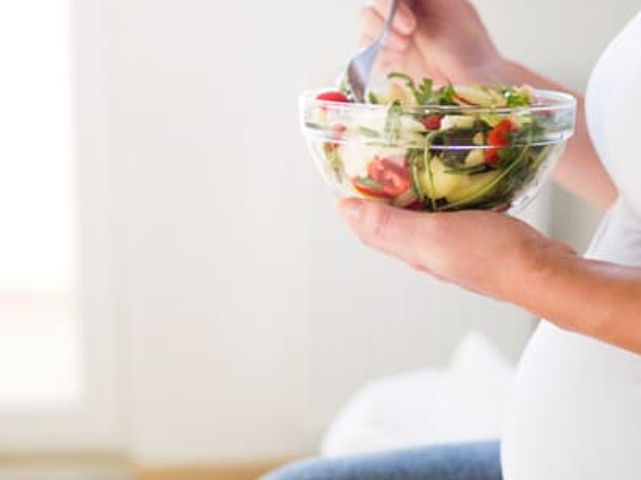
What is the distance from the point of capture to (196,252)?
1986 mm

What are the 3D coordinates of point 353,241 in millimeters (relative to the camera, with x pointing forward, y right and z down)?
(1891, 62, 3)

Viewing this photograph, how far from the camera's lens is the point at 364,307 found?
6.33 ft

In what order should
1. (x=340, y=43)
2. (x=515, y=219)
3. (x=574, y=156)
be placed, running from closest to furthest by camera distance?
1. (x=515, y=219)
2. (x=574, y=156)
3. (x=340, y=43)

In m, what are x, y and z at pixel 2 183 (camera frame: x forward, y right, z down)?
(2.10, -0.68, -0.12)

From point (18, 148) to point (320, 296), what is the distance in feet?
2.35

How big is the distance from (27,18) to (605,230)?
1.46 m

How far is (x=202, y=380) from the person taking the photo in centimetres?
206

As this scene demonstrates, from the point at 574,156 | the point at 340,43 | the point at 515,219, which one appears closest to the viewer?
the point at 515,219

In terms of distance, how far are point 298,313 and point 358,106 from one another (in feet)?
4.45

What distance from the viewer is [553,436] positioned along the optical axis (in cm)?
78

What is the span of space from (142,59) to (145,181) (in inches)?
9.4

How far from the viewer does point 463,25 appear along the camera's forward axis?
3.13 ft

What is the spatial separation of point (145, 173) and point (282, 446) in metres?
0.65

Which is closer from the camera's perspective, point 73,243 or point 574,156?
point 574,156

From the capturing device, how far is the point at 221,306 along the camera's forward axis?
2019 millimetres

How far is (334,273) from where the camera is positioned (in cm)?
191

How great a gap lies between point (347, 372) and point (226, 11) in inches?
29.0

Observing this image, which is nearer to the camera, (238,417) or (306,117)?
(306,117)

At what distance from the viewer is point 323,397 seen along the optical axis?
2.01m

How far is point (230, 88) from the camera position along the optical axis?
190 centimetres

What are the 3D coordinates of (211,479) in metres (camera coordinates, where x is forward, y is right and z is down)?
(2.12, -0.23, 0.50)
